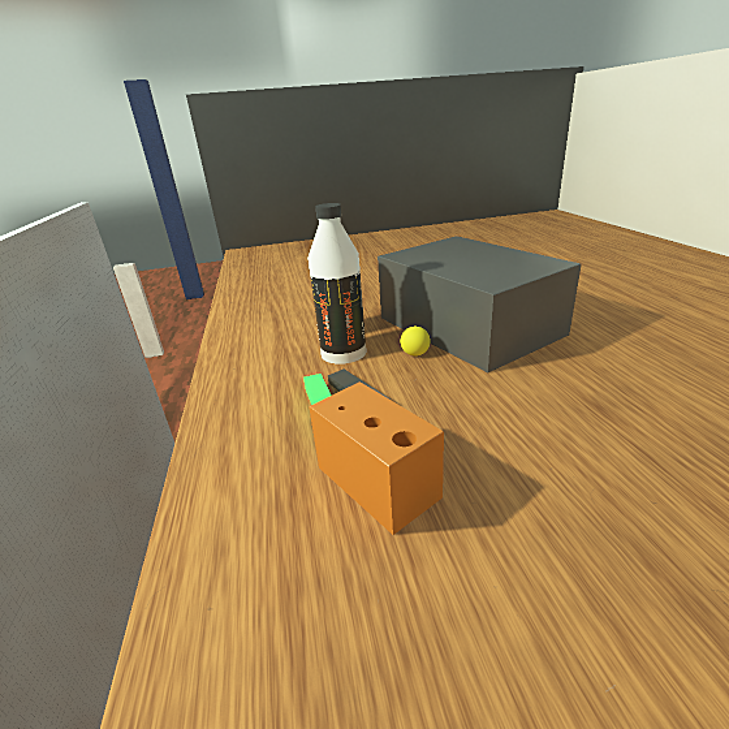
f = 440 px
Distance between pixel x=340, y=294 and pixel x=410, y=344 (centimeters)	11.2 centimeters
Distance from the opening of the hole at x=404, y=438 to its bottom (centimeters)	1.3 centimeters
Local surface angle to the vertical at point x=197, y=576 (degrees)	90°
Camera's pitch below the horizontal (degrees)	29°
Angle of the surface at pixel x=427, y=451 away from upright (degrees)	1°
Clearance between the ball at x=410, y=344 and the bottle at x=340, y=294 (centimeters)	4.9 centimeters
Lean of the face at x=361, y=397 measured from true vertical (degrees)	90°
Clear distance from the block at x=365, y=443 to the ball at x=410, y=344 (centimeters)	17.3 centimeters
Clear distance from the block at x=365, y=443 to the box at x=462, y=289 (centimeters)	19.2 centimeters
